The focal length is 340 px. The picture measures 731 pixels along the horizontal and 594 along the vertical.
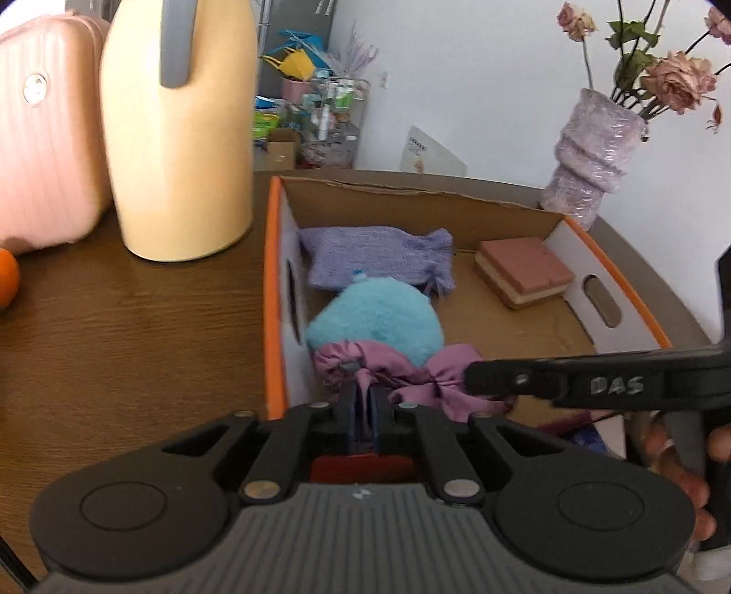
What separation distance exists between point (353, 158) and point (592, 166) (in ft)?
5.599

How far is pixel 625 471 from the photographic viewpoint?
0.051 metres

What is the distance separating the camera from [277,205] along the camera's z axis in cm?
23.4

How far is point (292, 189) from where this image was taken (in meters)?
0.276

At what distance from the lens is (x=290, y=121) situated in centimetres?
213.6

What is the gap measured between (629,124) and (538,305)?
0.361 metres

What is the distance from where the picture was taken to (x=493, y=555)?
0.039 m

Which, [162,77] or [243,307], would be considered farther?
[243,307]

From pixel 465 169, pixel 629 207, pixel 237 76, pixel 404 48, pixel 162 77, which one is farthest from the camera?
pixel 404 48

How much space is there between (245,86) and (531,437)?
0.915 ft

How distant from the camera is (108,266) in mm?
253

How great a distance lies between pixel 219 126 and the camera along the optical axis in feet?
0.701

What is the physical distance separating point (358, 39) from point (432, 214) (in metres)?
2.088

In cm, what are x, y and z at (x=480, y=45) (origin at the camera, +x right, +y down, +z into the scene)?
(40.2, -89.0, 86.5)

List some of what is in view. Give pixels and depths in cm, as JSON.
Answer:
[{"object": "cardboard box", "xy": [607, 292], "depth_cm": 29.5}]

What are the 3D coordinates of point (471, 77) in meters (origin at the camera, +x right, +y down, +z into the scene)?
(0.379, -0.795, 0.958)

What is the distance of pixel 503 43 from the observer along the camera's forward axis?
778 millimetres

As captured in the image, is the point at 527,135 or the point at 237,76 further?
the point at 527,135
